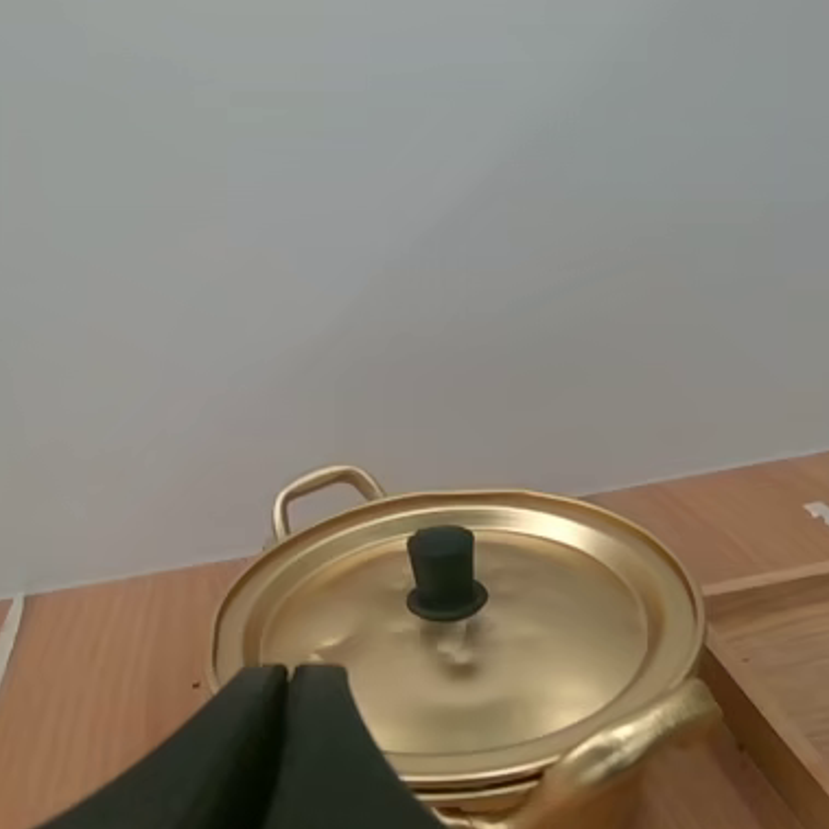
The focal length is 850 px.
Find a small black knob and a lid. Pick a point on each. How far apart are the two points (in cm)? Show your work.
Small black knob: at (445, 574), depth ≈ 28.1 cm
Lid: at (543, 600), depth ≈ 29.1 cm
Gap across the image ≈ 3.6 cm
Depth gap = 29.1 - 28.1 = 1.0 cm
Total distance = √(gap across the image² + depth gap²) = √(3.6² + 1.0²) = 3.7 cm
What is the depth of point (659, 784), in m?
0.31
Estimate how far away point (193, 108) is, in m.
0.40
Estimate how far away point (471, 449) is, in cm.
49.7
